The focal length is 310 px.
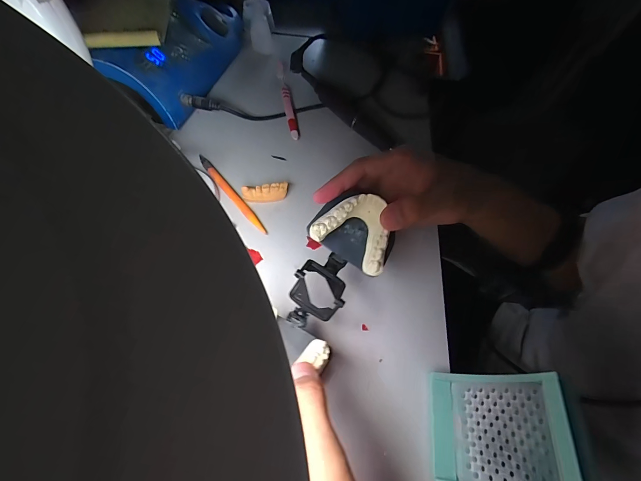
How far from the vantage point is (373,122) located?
0.417m

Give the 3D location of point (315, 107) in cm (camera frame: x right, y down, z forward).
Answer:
(-0.7, -18.8, 44.1)

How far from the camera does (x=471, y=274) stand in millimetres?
563

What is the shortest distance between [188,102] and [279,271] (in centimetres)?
26.2

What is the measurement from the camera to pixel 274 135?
0.411m

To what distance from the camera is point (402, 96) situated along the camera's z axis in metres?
0.462

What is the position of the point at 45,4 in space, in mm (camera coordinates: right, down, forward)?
(-175, -150, 198)

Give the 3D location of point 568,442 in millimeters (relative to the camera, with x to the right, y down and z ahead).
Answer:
(150, 122, 188)

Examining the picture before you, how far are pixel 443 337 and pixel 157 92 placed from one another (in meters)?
0.413

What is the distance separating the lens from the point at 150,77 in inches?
14.30

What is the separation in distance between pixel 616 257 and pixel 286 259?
326 mm

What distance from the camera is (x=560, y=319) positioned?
39.3 centimetres

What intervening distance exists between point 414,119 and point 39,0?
39.3 centimetres

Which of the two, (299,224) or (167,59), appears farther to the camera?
(167,59)

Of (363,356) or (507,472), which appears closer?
(507,472)

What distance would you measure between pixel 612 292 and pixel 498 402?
21.1 cm

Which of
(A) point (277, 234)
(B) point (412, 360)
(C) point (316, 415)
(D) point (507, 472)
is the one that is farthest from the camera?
(A) point (277, 234)

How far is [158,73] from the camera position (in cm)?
37.1

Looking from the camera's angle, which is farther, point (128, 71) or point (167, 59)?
point (167, 59)

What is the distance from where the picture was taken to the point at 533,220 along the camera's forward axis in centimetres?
32.3

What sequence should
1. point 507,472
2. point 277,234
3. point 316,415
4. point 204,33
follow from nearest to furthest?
point 316,415 < point 507,472 < point 277,234 < point 204,33

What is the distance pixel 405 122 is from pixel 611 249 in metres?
0.275

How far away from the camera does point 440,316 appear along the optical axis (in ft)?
0.956
